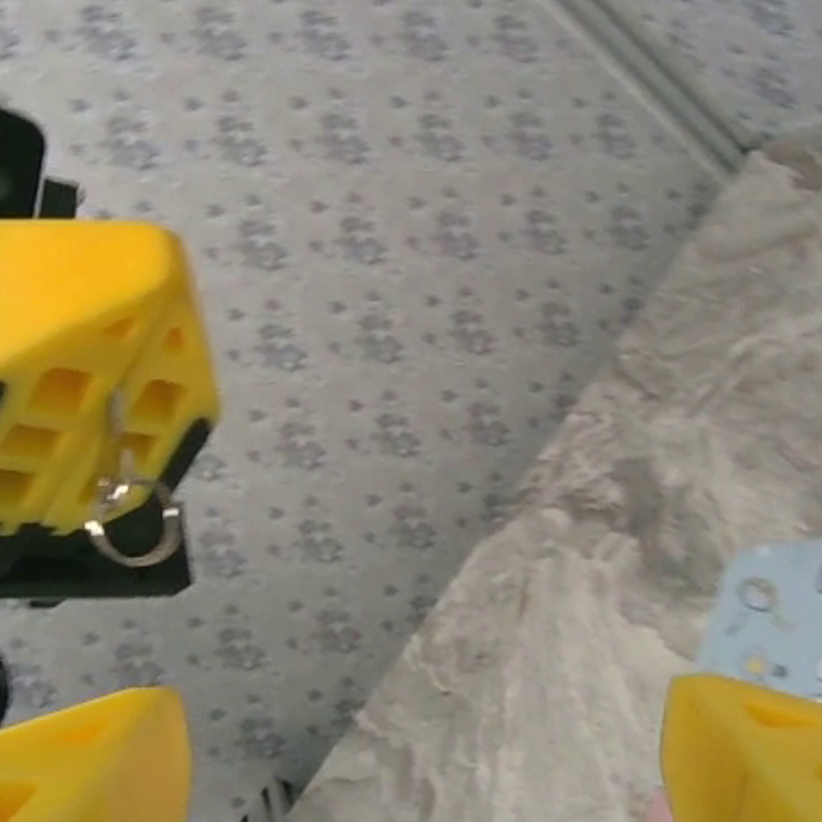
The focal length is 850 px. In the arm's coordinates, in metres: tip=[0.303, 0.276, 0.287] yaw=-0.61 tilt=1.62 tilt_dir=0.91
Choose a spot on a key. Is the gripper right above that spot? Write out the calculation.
Key: at (131, 523)
Going straight down, the gripper lands: below the image
Error right in the image: about -0.059 m
Error up in the image: about 0.086 m
Image right, in the arm's axes = (cos(yaw), sin(yaw)) = (cos(-0.61), sin(-0.61)) = (0.820, -0.573)
Image up, in the arm's axes = (-sin(yaw), cos(yaw)) = (0.573, 0.820)
Move = error right * image right + error up * image up = -0.059 * (0.820, -0.573) + 0.086 * (0.573, 0.820) = (0.001, 0.104) m
Target = tip + move = (0.303, 0.276) + (0.001, 0.104) = (0.304, 0.380) m
Length of the move = sqrt(0.001^2 + 0.104^2) = 0.104 m
Lined up (within 0.02 m)? 0.104 >= 0.02, so no
